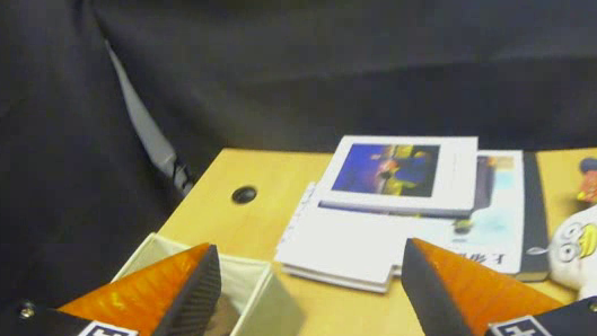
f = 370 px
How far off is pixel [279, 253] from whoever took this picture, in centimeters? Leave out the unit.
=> 52.4
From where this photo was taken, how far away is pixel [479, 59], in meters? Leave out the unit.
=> 0.582
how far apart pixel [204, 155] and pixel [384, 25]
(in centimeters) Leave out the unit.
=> 65.5
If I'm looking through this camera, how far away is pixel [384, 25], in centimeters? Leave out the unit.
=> 60.7
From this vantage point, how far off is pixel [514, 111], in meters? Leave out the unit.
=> 0.621
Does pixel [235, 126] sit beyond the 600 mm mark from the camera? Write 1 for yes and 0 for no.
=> 1
